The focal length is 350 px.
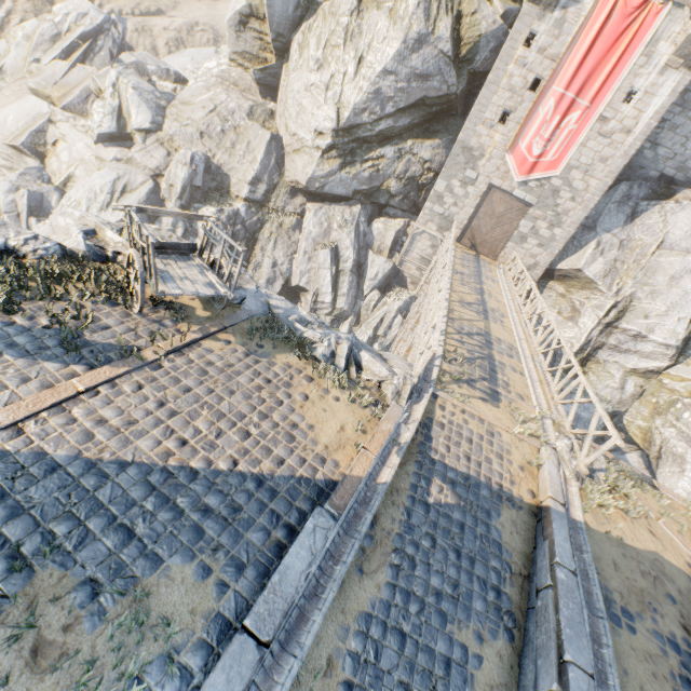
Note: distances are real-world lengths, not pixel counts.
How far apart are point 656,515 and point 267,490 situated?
29.5ft

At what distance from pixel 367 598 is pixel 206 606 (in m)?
2.45

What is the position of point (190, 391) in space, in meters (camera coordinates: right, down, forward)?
(-2.60, 0.77, 5.81)

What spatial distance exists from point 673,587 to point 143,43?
53.1 metres

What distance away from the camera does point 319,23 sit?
22.6 metres

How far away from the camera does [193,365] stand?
20.6 ft

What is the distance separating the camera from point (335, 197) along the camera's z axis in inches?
980

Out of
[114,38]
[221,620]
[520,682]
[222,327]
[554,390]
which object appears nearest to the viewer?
[221,620]

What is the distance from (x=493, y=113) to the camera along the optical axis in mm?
19922

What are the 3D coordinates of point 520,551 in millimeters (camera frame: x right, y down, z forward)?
(3214, 3767, 6328)

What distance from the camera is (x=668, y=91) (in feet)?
57.3

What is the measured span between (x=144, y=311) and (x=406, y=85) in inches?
858

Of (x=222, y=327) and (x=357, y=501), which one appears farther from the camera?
(x=222, y=327)

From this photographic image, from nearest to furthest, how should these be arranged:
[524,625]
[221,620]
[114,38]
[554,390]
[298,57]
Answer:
[221,620] → [524,625] → [554,390] → [298,57] → [114,38]

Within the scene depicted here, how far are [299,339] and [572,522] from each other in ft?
22.0

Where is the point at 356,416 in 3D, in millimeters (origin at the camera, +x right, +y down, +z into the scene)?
(224, 1400, 6840)

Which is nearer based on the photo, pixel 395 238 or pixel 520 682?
pixel 520 682

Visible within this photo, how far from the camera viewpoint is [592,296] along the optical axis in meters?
22.0

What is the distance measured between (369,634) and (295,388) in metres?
3.98

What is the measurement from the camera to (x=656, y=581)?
6406mm

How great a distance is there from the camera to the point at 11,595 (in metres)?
3.23

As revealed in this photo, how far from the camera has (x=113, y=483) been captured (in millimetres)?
4293

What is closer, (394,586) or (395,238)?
(394,586)
